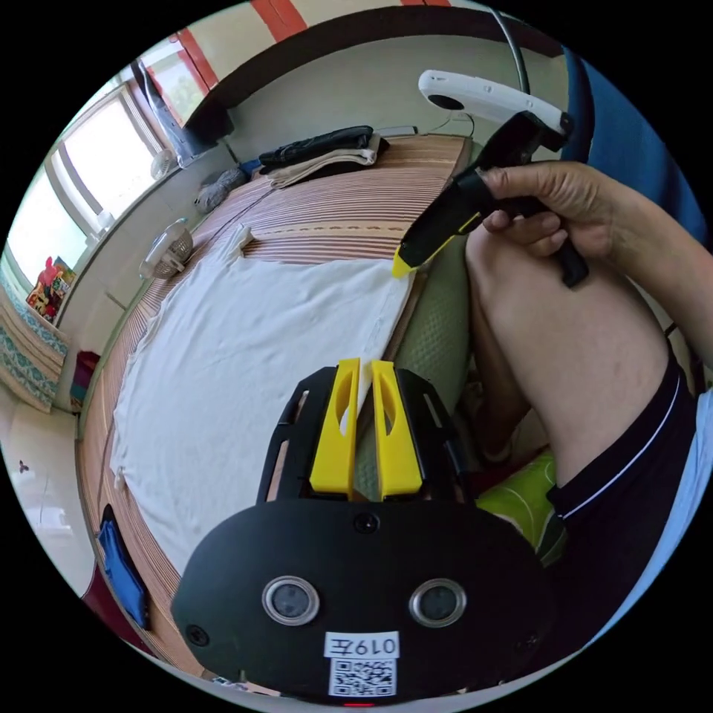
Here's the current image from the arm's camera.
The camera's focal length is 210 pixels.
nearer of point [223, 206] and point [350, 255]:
Point [350, 255]
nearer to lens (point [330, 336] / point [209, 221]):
Point [330, 336]
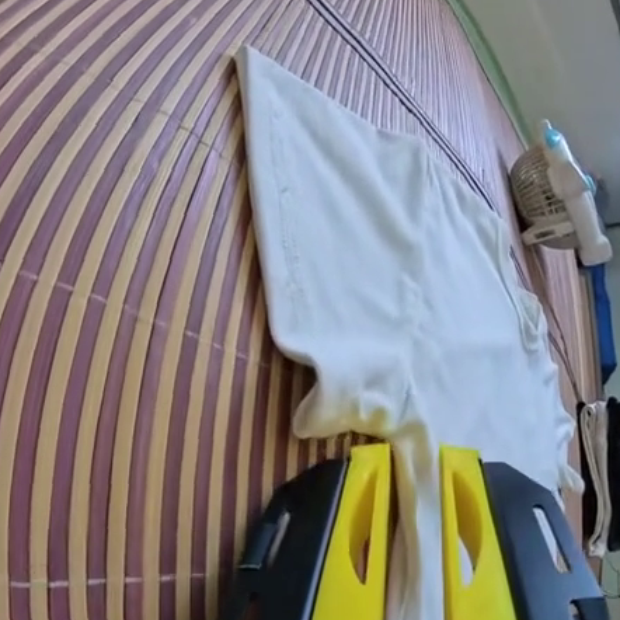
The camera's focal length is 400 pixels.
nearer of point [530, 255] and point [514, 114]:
Point [530, 255]
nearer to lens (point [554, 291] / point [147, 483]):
Point [147, 483]
